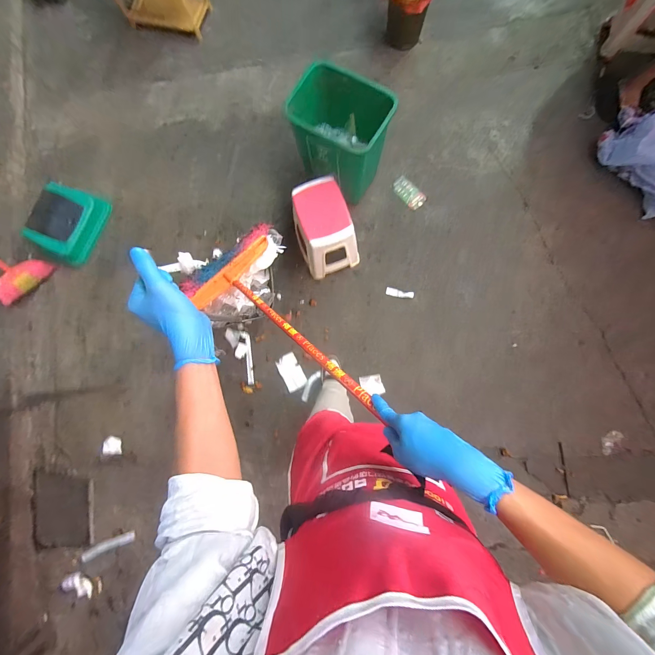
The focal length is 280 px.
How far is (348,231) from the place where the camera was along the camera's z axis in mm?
1216

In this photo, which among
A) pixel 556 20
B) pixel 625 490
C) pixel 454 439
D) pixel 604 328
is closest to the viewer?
pixel 454 439

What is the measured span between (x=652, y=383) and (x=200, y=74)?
2795 mm

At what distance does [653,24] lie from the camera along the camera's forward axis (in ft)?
4.54

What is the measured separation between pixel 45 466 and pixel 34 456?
2.74 inches

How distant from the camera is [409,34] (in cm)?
158.7

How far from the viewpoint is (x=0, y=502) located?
134.4cm

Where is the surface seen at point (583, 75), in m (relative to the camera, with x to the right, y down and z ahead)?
(1.347, -1.328, 1.500)

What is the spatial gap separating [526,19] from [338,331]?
206.1 centimetres

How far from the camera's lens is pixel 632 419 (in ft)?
4.20

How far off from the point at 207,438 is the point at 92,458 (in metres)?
1.62

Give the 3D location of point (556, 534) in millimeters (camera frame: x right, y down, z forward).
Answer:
(227, 205, 282)

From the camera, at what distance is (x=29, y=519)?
54.01 inches

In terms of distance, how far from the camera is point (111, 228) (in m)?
1.57

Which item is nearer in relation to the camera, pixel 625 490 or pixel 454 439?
pixel 454 439

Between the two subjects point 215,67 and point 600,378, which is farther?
point 215,67

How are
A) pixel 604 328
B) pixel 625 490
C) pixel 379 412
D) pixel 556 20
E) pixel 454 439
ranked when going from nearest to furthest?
pixel 454 439
pixel 379 412
pixel 625 490
pixel 604 328
pixel 556 20

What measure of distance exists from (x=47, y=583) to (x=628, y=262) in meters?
3.19

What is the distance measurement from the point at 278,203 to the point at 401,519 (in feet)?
4.99

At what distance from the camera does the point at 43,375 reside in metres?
1.58

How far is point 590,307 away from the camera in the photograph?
4.796 ft

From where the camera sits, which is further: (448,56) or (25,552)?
(448,56)

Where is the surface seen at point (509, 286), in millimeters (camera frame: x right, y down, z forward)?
(905, -206, 1413)
